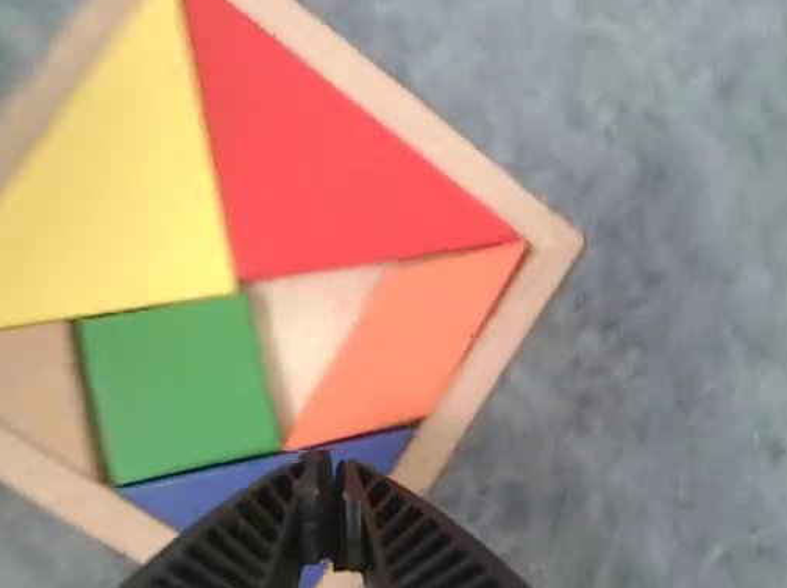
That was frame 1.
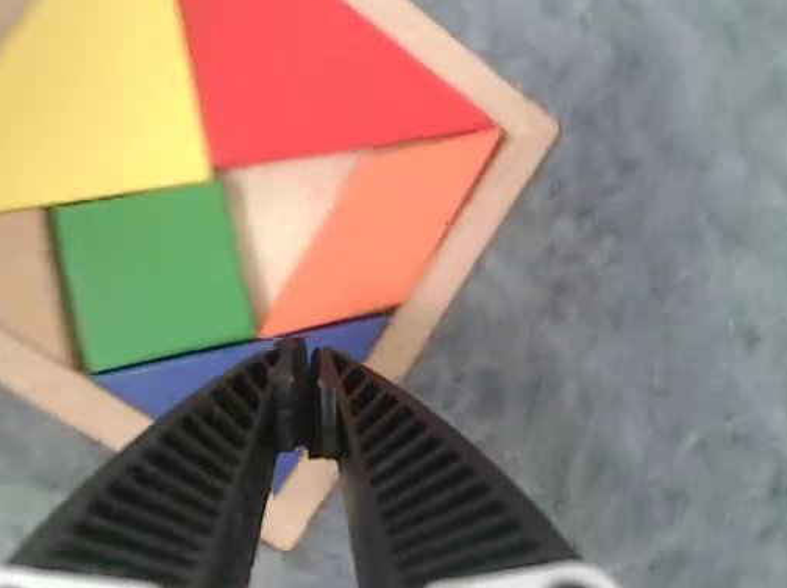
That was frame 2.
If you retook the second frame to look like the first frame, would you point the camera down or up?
Up.
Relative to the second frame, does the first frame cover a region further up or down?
Up.
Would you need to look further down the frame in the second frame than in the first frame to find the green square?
No.
